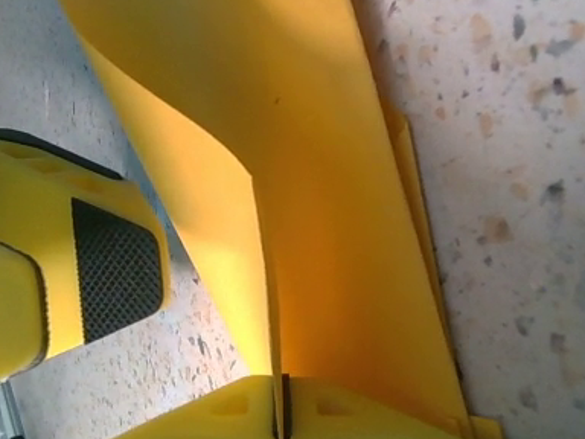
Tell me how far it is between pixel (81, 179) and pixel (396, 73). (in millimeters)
77 millimeters
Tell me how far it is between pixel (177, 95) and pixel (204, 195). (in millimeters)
22 millimeters
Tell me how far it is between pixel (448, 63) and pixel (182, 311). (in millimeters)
108 millimeters
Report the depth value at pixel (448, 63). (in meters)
0.073 meters
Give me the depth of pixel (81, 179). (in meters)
0.128 meters
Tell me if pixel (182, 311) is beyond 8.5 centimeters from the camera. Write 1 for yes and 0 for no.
1
